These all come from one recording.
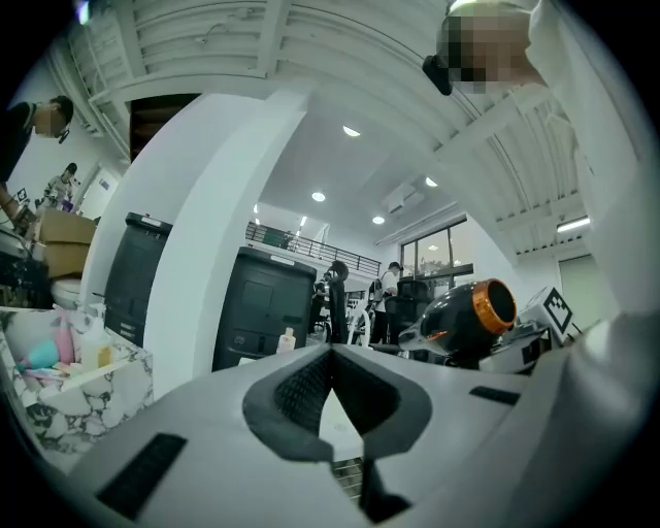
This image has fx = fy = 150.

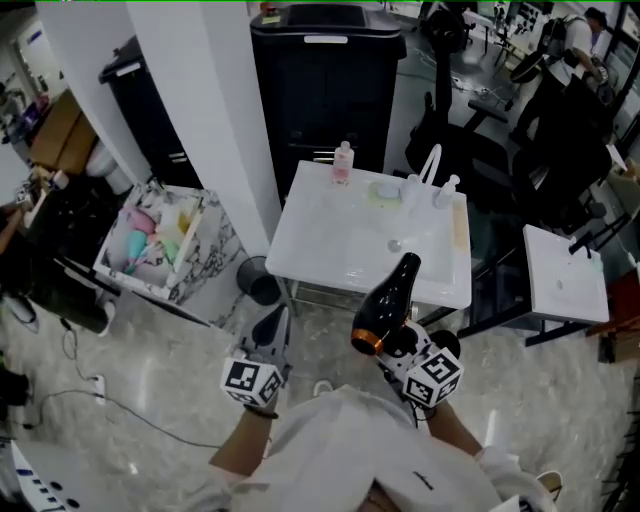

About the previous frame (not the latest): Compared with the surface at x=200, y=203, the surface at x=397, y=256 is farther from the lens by 21.8 ft.
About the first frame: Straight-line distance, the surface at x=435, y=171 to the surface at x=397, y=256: 20.0 ft.
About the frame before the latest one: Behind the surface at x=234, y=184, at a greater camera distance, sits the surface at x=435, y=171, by 2.9 ft.
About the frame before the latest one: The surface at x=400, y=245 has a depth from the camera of 23.8 ft.
